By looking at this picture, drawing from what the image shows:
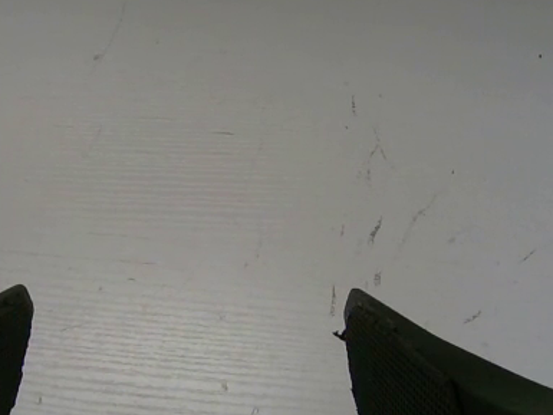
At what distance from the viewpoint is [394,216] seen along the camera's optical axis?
0.977 ft

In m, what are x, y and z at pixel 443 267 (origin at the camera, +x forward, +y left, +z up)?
(0.285, -0.081, -0.030)

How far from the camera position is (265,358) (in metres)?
0.25

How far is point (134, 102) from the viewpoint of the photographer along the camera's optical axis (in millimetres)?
323

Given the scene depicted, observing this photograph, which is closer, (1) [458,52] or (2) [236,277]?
(2) [236,277]

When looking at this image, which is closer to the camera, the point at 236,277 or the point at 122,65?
the point at 236,277

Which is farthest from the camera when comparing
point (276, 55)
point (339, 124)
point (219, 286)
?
point (276, 55)

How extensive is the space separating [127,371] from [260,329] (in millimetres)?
64

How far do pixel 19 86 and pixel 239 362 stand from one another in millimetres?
210

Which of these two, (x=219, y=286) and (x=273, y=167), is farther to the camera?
(x=273, y=167)

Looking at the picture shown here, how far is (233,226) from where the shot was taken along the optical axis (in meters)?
0.29

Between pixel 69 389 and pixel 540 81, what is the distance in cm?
31.5

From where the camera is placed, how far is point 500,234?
29.8 cm

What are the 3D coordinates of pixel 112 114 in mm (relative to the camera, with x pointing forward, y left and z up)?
(317, 94, 54)

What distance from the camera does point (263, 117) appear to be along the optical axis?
1.065 ft

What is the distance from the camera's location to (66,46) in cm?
34.2

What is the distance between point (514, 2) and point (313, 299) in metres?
0.25

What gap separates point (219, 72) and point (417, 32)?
0.422ft

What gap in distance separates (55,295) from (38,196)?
59 millimetres

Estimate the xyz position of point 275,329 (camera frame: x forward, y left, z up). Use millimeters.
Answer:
(260, 1, -57)

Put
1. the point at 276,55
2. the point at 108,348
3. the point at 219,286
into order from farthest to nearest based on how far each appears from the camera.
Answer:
the point at 276,55 → the point at 219,286 → the point at 108,348

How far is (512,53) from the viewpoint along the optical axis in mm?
367

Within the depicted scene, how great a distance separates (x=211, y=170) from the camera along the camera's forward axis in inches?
11.92
